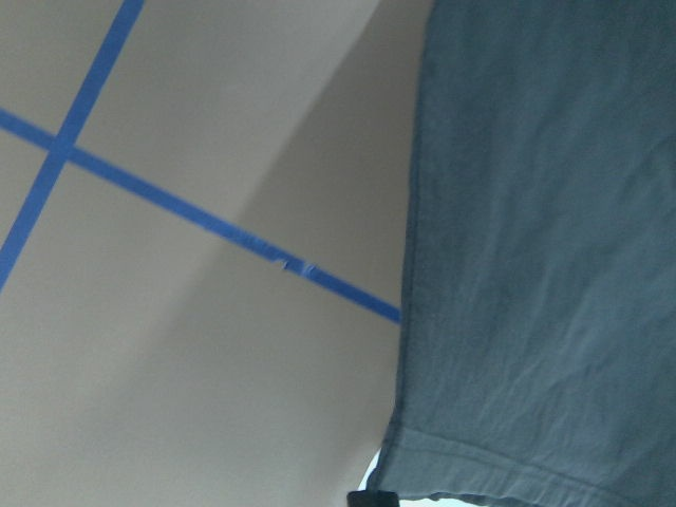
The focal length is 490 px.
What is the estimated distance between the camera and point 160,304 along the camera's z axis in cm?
30.4

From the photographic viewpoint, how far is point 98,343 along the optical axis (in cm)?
30.1

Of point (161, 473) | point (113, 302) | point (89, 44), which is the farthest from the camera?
point (161, 473)

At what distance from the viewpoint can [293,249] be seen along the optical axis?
31.6 cm

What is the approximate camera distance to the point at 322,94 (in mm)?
303

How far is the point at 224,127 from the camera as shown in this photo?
0.967 feet

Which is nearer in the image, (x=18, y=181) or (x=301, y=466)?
(x=18, y=181)

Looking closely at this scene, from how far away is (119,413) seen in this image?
0.312 m

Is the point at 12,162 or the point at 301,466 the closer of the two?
the point at 12,162

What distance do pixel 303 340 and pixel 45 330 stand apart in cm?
15.6

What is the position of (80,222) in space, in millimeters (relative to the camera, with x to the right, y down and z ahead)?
(-150, -20, 286)

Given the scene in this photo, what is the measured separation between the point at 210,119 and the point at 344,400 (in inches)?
8.08

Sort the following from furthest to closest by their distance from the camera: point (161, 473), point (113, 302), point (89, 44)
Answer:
point (161, 473), point (113, 302), point (89, 44)

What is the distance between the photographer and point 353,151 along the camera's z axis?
313mm

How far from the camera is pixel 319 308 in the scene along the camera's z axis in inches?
12.89

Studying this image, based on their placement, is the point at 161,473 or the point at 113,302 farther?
the point at 161,473

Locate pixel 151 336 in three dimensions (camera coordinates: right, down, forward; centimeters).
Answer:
(-11.7, 5.0, 30.7)

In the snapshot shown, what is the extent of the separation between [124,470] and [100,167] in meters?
0.194

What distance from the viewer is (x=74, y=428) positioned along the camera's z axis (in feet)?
1.009

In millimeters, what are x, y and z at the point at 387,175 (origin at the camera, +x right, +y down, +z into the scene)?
(31, -52, 319)

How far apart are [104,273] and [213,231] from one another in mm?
69

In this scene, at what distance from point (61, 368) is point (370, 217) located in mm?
213

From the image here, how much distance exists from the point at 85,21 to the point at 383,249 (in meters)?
0.219
